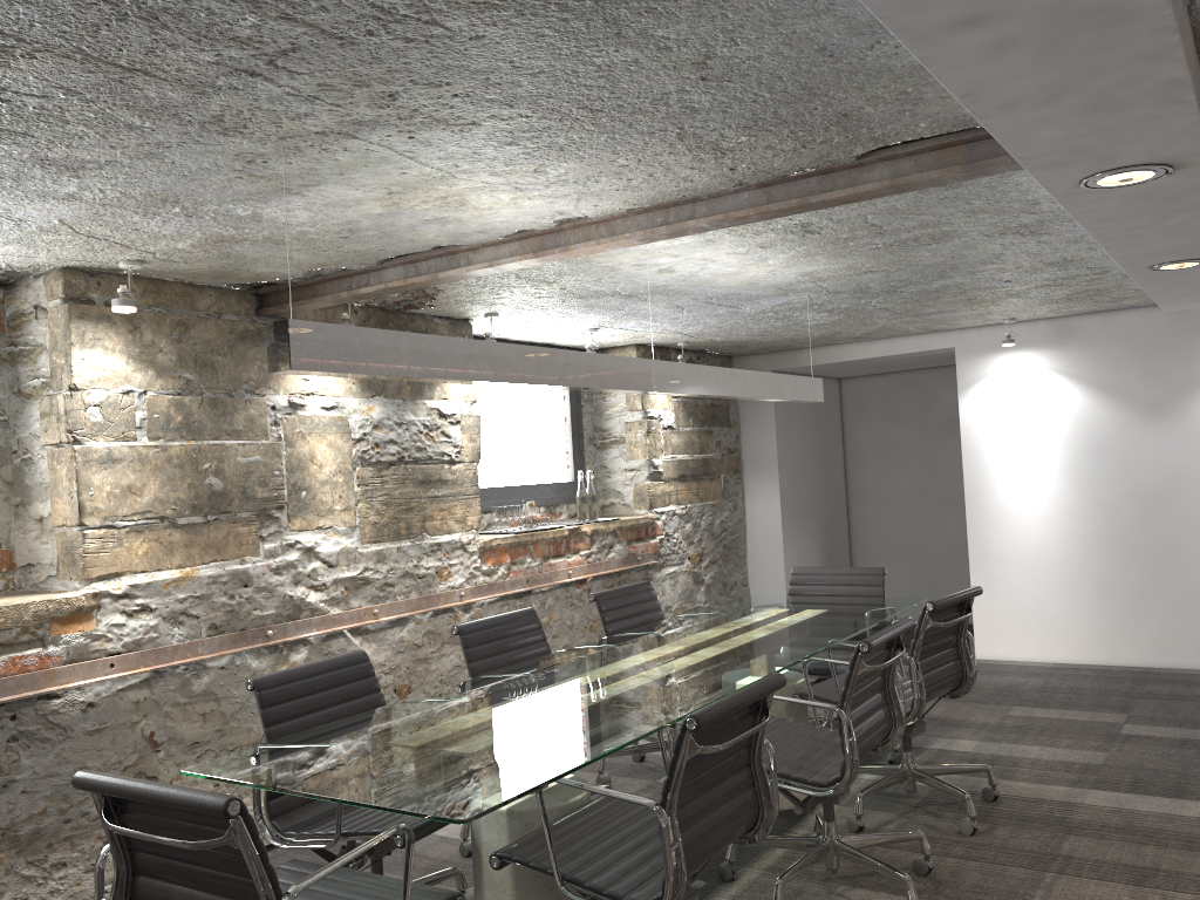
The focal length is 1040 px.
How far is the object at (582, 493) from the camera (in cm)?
600.0
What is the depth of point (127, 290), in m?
3.385
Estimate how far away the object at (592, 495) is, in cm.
607.8
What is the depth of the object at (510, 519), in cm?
550.3
